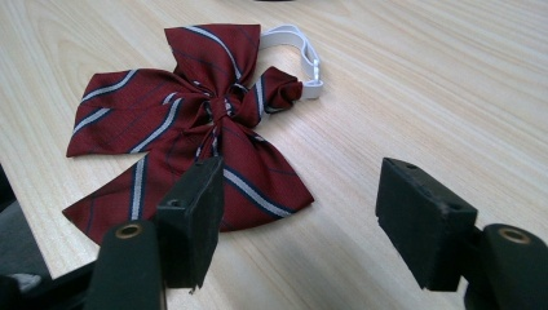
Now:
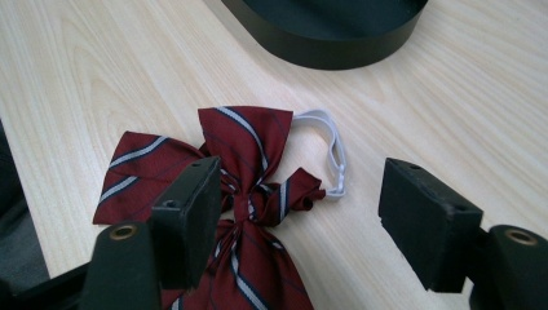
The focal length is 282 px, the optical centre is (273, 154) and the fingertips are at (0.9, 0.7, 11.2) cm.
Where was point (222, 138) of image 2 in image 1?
[193, 54]
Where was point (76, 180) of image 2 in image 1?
[46, 121]
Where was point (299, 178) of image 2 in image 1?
[272, 74]
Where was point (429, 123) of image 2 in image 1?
[397, 26]
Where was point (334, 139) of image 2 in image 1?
[305, 44]
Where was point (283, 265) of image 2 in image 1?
[267, 155]
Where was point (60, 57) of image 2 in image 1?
[24, 28]
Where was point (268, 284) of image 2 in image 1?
[254, 171]
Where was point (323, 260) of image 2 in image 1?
[311, 151]
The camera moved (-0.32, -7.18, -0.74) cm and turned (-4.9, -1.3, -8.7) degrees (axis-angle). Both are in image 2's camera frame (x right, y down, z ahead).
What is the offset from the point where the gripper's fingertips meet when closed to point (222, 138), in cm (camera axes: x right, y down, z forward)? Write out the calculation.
In image 1: (193, 54)
Lens distortion: small
Without the rotation = (193, 54) rotated by (4.9, 1.3, 8.7) degrees = (215, 16)
Disparity in y = 16 - 138 = -122 px
Pixels from centre = 16 - 154 = -138 px
Depth = (focal length × move down - pixels from centre × move ahead) / disparity = (282 × (-7.18) - (-138) × (-0.74)) / (-122) = (-2024.76 - 102.12) / (-122) = -2126.88 / (-122) = 17.4 cm
Right of the camera = (x - centre x) × depth / focal length = (222 - 273) × 17.4 / 282 = -3.1 cm
Down from the camera = (y - centre y) × depth / focal length = (138 - 154) × 17.4 / 282 = -1.0 cm
From the fingertips = (right, down, depth) - fingertips = (-3.1, -1.0, 17.4) - (0.9, 0.7, 11.2) = (-4.0, -1.7, 6.2) cm
Between the fingers? no
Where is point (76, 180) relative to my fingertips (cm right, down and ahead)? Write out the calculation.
In image 1: (46, 121)
Lens distortion: small
Without the rotation = (46, 121) rotated by (4.9, 1.3, 8.7) degrees = (62, 63)
Disparity in y = 63 - 180 = -117 px
Pixels from centre = 63 - 154 = -91 px
Depth = (focal length × move down - pixels from centre × move ahead) / disparity = (282 × (-7.18) - (-91) × (-0.74)) / (-117) = (-2024.76 - 67.34) / (-117) = -2092.1 / (-117) = 17.9 cm
Right of the camera = (x - centre x) × depth / focal length = (76 - 273) × 17.9 / 282 = -12.5 cm
Down from the camera = (y - centre y) × depth / focal length = (180 - 154) × 17.9 / 282 = 1.7 cm
From the fingertips = (right, down, depth) - fingertips = (-12.5, 1.7, 17.9) - (0.9, 0.7, 11.2) = (-13.4, 1.0, 6.7) cm
Between the fingers? no
